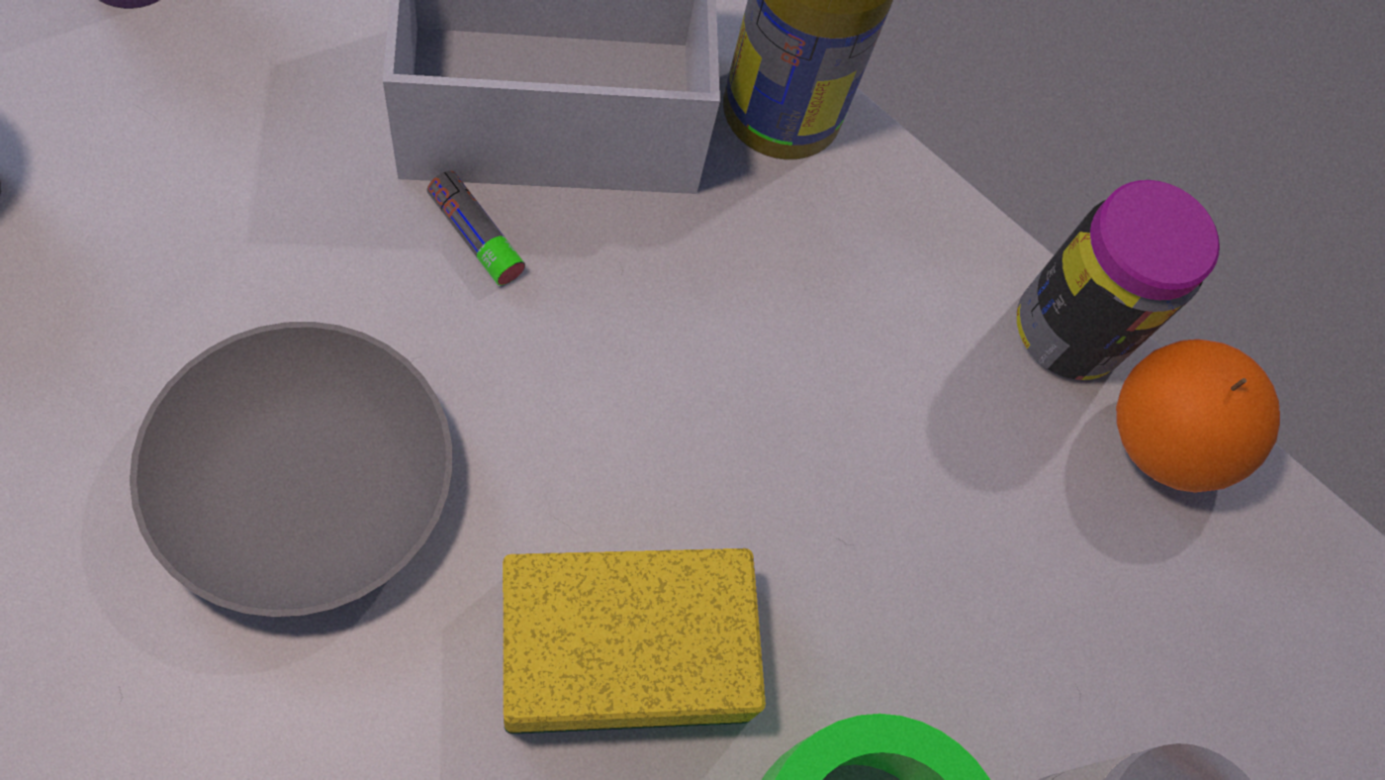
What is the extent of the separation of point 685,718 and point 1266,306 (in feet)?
4.112

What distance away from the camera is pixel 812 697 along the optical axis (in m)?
0.597

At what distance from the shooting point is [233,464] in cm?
59.9

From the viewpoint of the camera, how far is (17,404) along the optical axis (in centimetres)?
60.1

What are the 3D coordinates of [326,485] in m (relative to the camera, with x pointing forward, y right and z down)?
(0.601, -0.174, 0.045)

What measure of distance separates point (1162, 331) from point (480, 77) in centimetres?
107.7

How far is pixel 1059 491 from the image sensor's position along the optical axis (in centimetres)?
65.4

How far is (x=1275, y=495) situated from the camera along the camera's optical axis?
669 millimetres

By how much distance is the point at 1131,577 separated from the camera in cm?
64.1

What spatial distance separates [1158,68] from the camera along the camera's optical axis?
168.1 cm

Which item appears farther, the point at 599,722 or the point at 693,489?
the point at 693,489

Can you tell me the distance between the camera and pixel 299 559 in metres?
0.586

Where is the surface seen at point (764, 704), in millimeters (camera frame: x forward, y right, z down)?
(556, 32, 138)

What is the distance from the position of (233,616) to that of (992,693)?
35.8cm

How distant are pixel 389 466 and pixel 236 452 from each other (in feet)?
0.235

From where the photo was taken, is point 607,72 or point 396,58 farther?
point 607,72

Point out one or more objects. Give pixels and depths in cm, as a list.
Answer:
- sponge [630, 639]: 55.7 cm
- bin [551, 115]: 62.3 cm

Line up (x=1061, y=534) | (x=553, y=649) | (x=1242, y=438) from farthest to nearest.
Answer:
(x=1061, y=534) → (x=1242, y=438) → (x=553, y=649)
